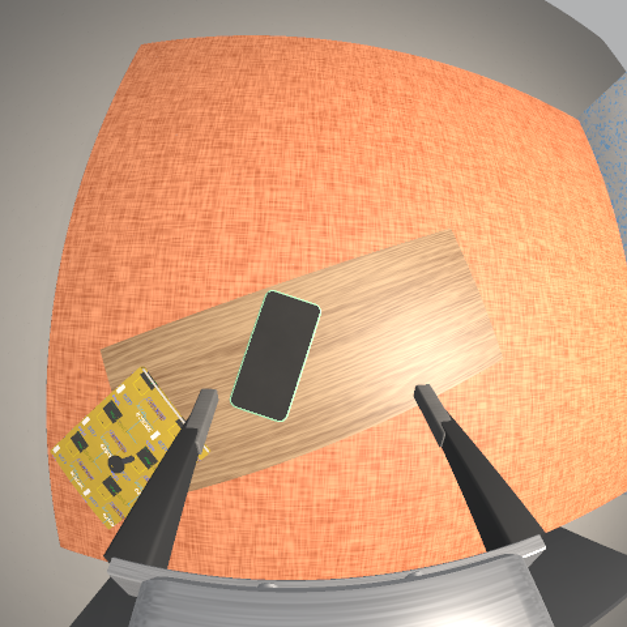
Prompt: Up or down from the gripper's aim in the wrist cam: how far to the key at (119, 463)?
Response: 21 cm down

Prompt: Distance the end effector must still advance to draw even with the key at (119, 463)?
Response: 13 cm

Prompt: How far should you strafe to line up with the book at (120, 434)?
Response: 24 cm to the left

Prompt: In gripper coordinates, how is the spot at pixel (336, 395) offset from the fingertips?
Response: 4 cm to the right / 15 cm down / 21 cm forward

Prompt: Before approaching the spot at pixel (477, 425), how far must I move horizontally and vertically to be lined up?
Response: 26 cm to the right / 21 cm down

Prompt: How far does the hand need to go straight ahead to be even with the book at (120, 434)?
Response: 15 cm

